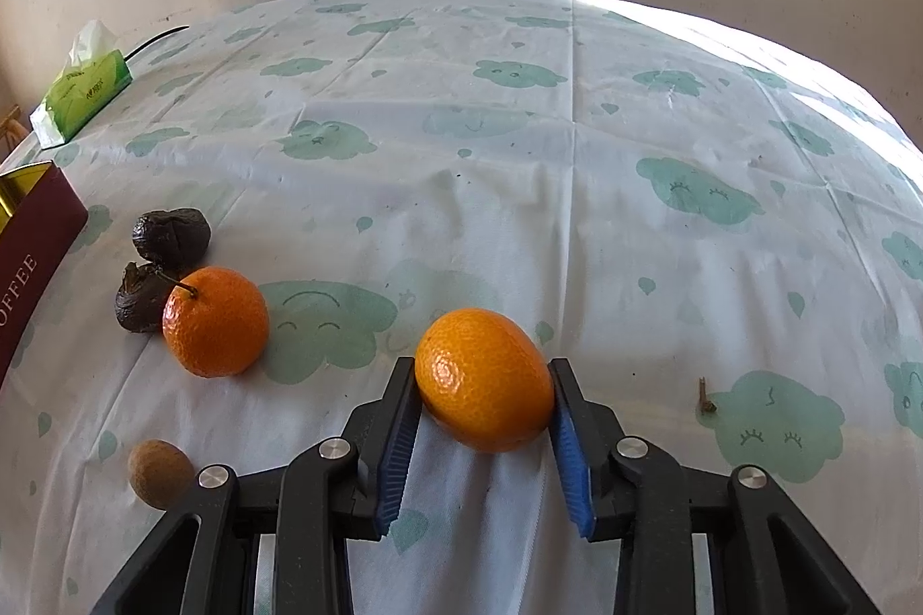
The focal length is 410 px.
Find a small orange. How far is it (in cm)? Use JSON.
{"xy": [483, 376], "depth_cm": 9.6}
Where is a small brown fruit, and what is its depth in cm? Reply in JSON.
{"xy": [161, 473], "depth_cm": 8.5}
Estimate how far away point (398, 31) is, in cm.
33.2
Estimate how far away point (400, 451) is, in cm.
8.7
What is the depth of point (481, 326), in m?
0.105
